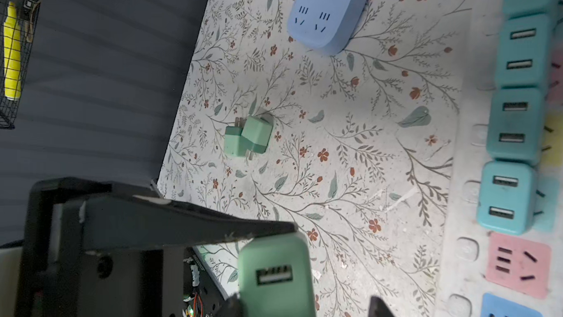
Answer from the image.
Q1. If the photo were rotated 90 degrees counterclockwise, would the green cube-shaped plug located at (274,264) appear above or below the blue cube socket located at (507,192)?
A1. below

Q2. The arm sets a ruler down so it separates the blue cube socket from the green cube-shaped plug. Which side of the ruler is the green cube-shaped plug on in the image, right or left?
A2. left

Q3. Which half of the photo would you search to find the white power strip, right or left?
A3. right

